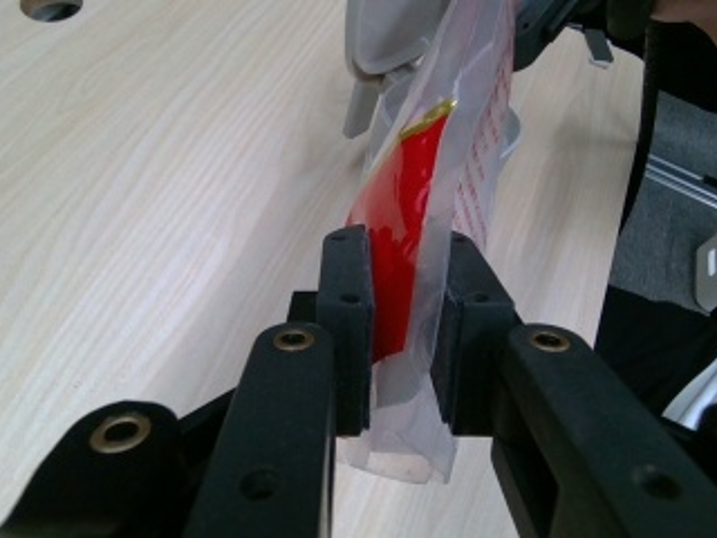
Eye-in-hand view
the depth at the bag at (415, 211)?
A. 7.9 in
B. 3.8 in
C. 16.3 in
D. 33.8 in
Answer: B
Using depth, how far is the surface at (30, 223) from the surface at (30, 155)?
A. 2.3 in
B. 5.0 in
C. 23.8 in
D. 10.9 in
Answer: A
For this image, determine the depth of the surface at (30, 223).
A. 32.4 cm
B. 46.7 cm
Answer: A
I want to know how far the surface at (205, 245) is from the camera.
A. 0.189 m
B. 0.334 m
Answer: B
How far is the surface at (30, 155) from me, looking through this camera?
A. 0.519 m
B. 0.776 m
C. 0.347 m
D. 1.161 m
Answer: C
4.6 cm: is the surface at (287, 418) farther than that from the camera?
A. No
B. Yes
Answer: B
